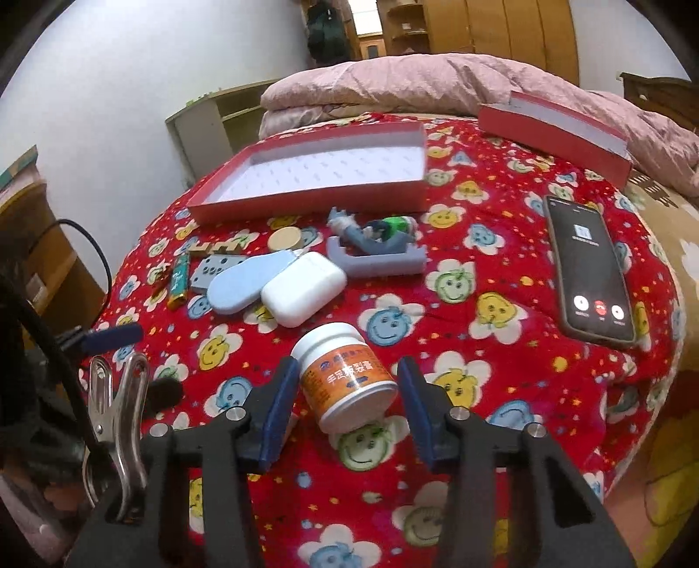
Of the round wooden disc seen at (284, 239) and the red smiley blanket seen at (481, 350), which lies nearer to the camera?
That's the red smiley blanket.
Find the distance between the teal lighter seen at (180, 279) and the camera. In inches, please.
Its depth is about 9.0 inches.
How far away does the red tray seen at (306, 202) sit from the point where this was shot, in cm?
I'd say 23.9 centimetres.
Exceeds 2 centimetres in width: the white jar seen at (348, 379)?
Yes
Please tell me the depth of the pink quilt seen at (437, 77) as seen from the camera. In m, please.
Its depth is about 0.566 metres.
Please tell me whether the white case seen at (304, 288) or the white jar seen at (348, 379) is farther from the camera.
The white case is deeper.
